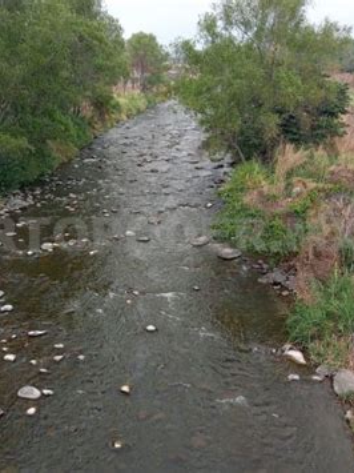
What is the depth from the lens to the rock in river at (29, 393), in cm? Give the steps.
Edges: (17, 391), (41, 394)
Real size across the view ≈ 37.7 cm
Size in the image = √((41 - 17)² + (394 - 391)²) = 24 px
Focal length ≈ 500 px
Distance = focal length × real size / size in the image = 500 × 37.7 / 24 = 785.4 cm
